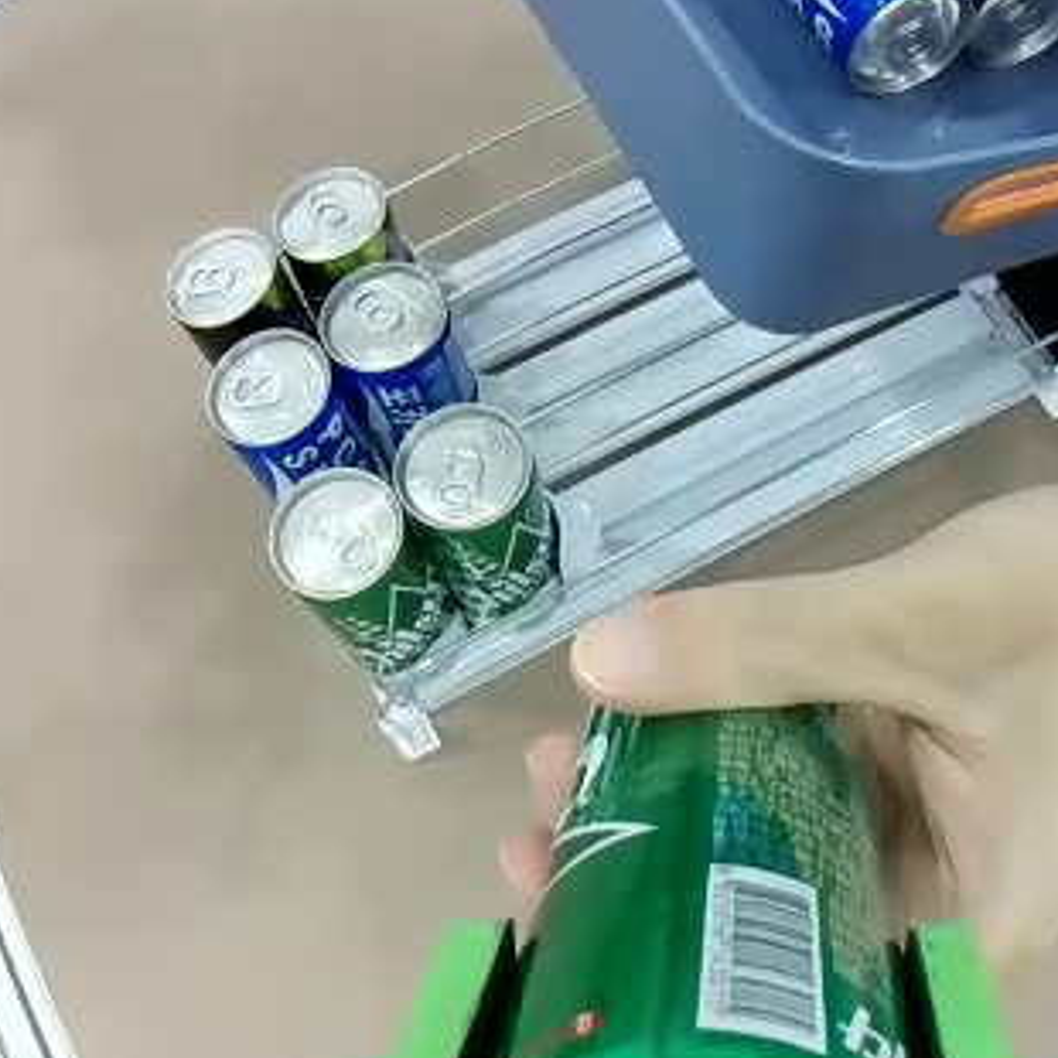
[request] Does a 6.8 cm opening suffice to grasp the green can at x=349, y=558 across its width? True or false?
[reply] True.
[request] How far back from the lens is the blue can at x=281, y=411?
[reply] About 45.5 cm.
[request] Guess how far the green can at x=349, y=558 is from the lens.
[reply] About 43.9 cm.
